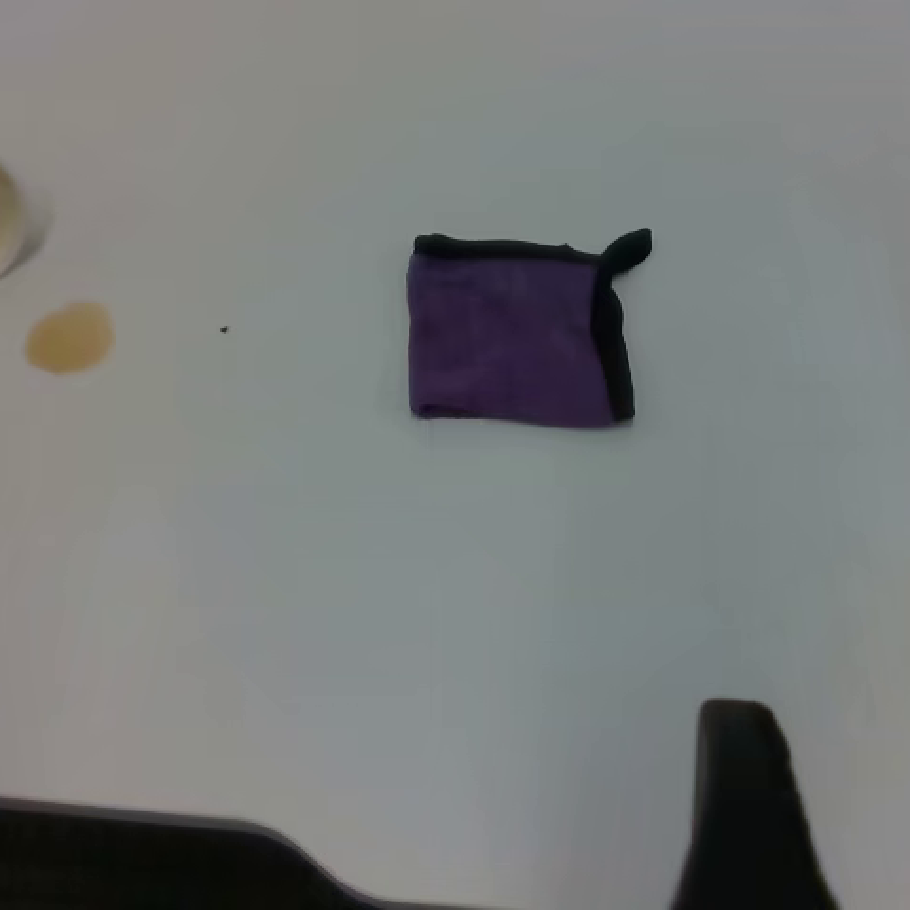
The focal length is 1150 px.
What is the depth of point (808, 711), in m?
0.498
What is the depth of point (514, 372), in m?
0.579
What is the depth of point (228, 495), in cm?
54.0
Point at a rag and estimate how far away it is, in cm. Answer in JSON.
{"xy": [518, 340], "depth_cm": 58.8}
